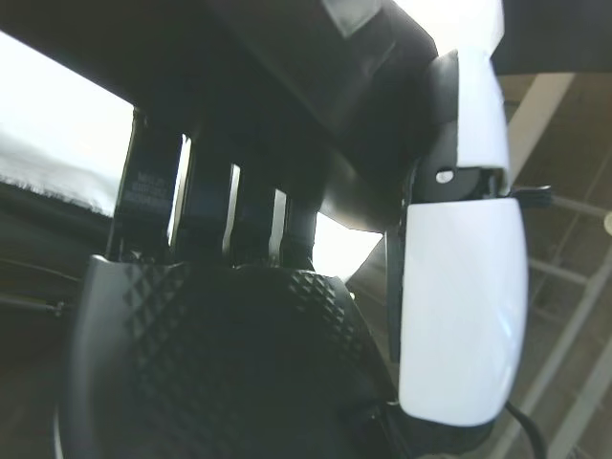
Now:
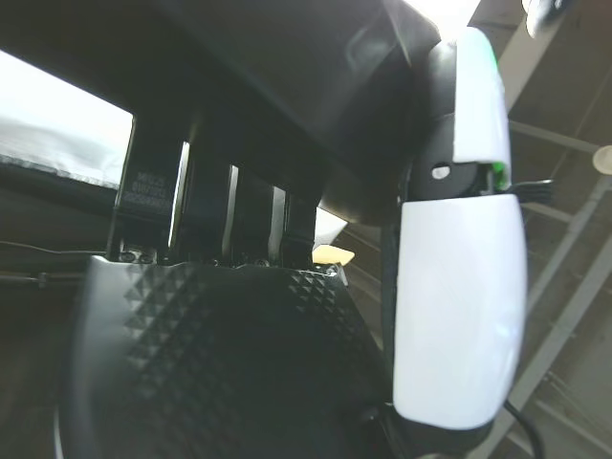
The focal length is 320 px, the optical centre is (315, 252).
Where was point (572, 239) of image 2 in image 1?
[590, 302]
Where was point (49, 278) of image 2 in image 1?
[65, 308]
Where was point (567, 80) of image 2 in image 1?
[572, 149]
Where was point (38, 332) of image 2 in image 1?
[46, 359]
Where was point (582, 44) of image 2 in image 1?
[584, 117]
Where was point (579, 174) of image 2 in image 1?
[592, 237]
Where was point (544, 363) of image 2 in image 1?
[570, 438]
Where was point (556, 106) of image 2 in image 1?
[563, 172]
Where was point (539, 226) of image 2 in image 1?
[556, 290]
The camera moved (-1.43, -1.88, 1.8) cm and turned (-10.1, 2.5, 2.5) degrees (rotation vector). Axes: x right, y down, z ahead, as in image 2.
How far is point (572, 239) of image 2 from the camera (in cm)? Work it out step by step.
In image 1: (590, 302)
Lens distortion: too large to triangulate
Depth by eye ≈ 160.7 cm
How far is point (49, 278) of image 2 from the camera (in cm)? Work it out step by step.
In image 1: (65, 308)
Lens distortion: too large to triangulate
Depth by eye ≈ 43.3 cm
